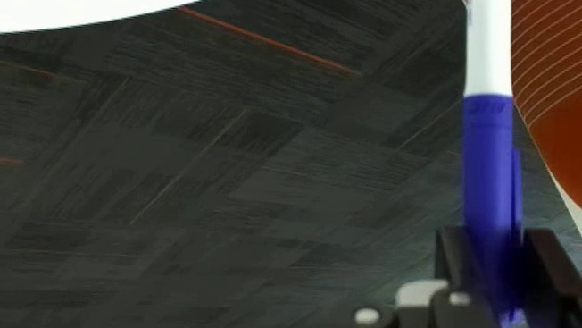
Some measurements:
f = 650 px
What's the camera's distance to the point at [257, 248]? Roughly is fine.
The camera's distance to the point at [257, 248] comes out to 7 ft.

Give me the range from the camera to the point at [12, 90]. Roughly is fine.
From the viewpoint of this photo, the point at [12, 90] is 5 ft away.

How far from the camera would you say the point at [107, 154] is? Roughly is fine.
The point at [107, 154] appears at a camera distance of 5 ft.

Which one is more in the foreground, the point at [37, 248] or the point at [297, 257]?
In the depth comparison of the point at [37, 248] and the point at [297, 257], the closer one is the point at [37, 248].

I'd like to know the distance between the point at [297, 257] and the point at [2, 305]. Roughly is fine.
Going straight from the point at [297, 257] to the point at [2, 305] covers 3 ft.

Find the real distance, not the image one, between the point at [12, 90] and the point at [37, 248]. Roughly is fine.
The distance from the point at [12, 90] to the point at [37, 248] is 2 ft.

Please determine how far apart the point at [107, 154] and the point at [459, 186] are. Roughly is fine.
Going straight from the point at [107, 154] to the point at [459, 186] covers 4 ft.

